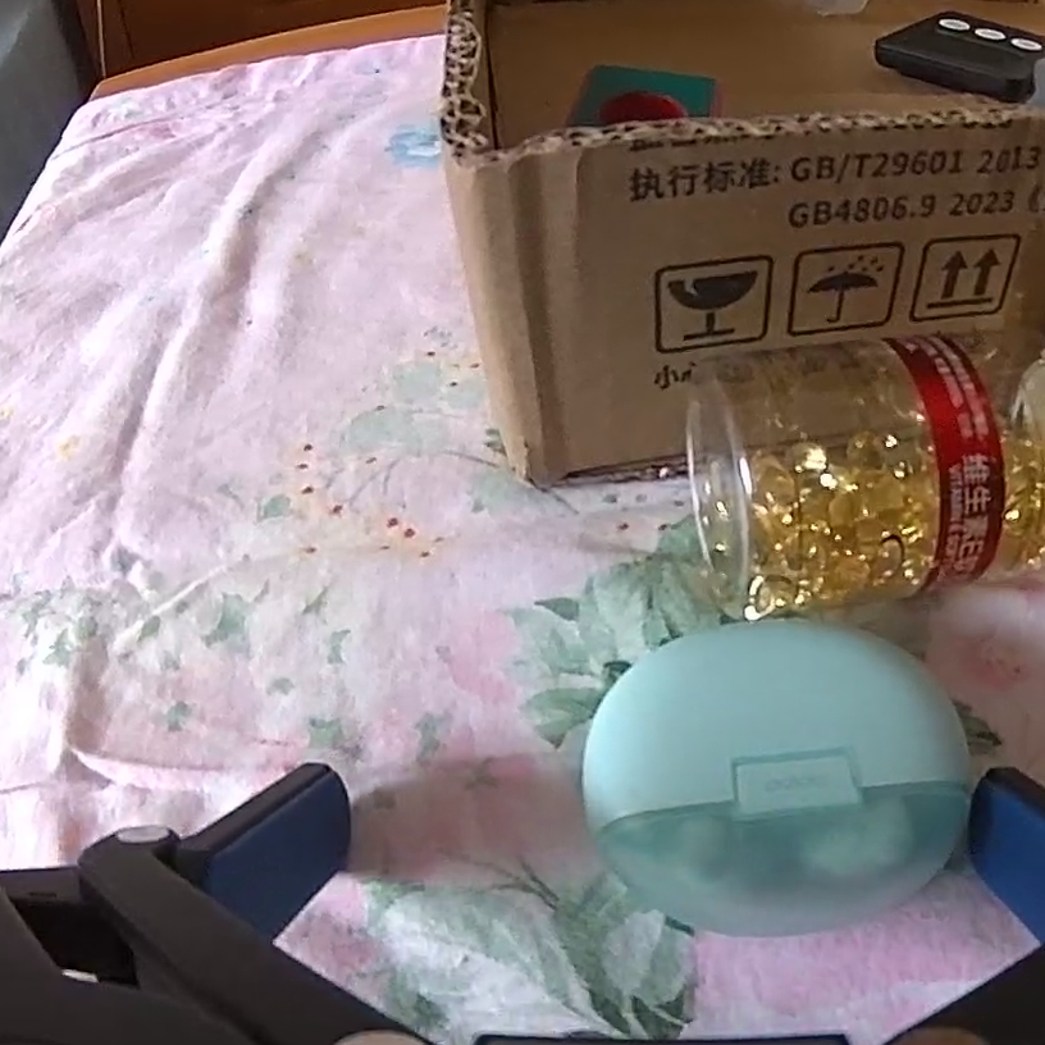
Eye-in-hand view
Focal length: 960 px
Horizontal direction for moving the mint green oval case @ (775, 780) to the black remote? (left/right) Right
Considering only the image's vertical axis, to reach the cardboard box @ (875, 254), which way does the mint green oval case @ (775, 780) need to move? Up
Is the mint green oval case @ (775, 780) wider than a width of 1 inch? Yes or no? Yes
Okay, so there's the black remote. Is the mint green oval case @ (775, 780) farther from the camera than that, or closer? Closer
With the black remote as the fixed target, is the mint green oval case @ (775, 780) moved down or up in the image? Up
